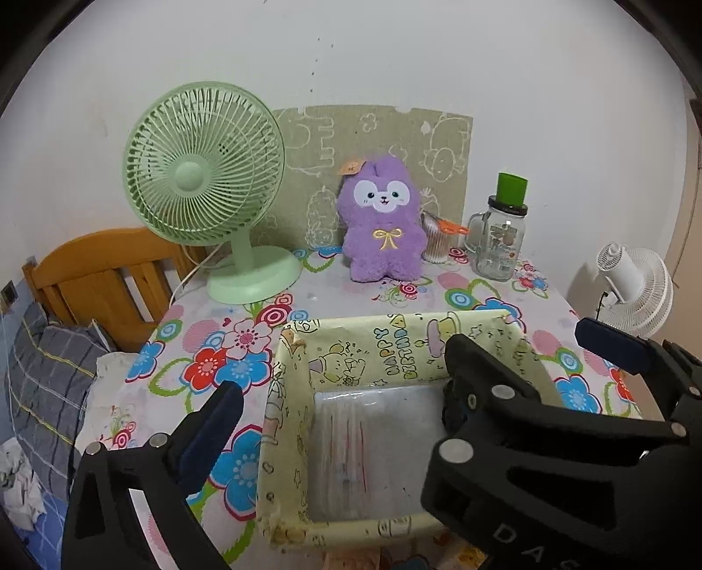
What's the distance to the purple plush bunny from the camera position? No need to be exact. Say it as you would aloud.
Forty centimetres.
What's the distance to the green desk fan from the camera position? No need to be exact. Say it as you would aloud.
Twenty-four centimetres.
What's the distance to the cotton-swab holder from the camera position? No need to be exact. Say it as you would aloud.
Forty-seven centimetres.
